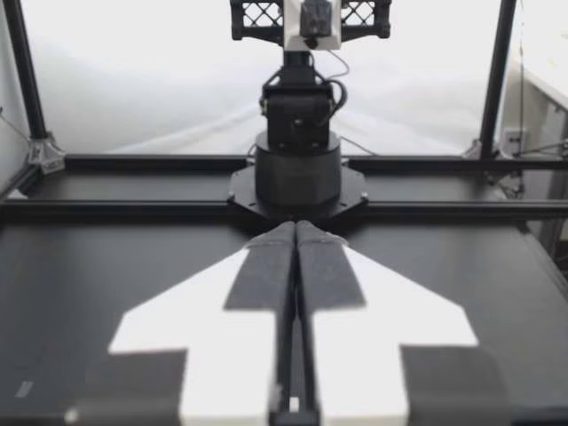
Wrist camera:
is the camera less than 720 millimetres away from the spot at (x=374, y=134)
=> no
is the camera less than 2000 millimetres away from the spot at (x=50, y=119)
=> yes
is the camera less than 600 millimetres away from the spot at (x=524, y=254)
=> no
